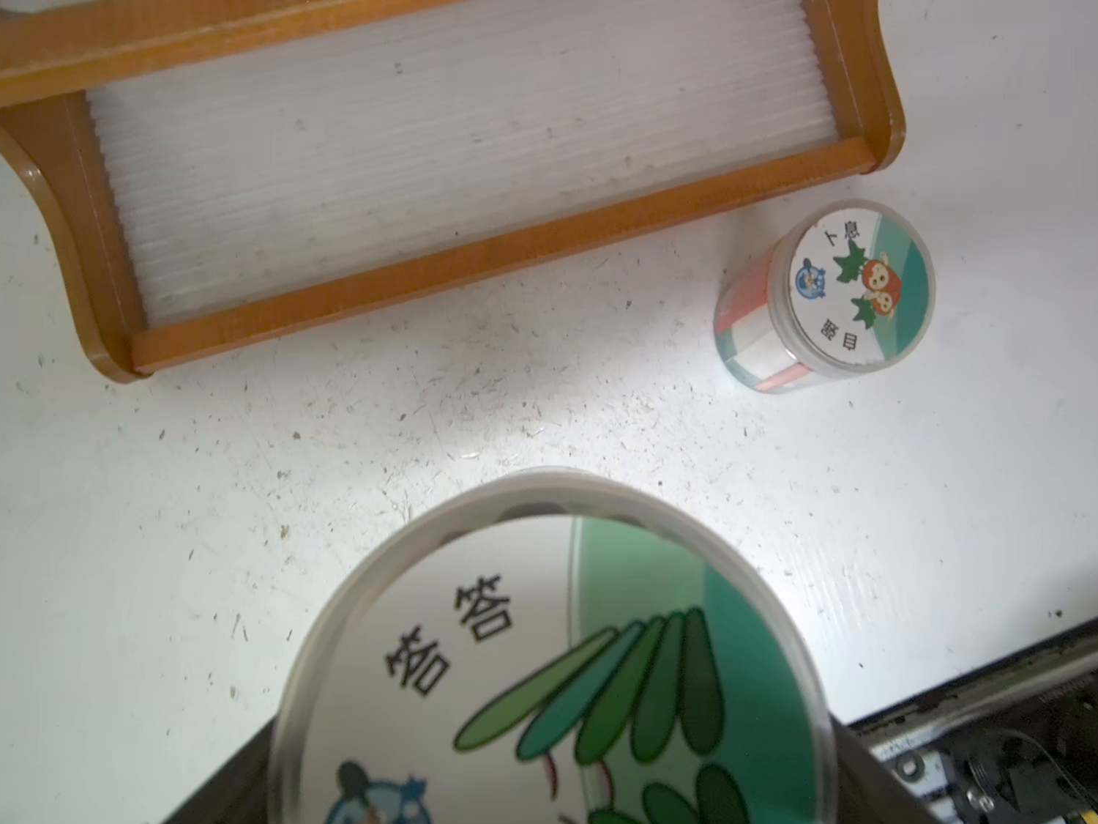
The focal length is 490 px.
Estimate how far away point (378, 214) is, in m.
0.311
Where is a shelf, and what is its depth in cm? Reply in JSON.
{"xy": [501, 255], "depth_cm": 29.6}
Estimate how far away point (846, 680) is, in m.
0.328
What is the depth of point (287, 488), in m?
0.301
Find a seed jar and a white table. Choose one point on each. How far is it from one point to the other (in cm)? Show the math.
Seed jar: at (554, 685), depth ≈ 6.8 cm
White table: at (82, 533), depth ≈ 29.0 cm
Offset in the image plane ≈ 28.1 cm
Depth offset = 29.0 − 6.8 = 22.2 cm
Total distance = √(offset in the image plane² + depth offset²) = √(28.1² + 22.2²) = 35.8 cm
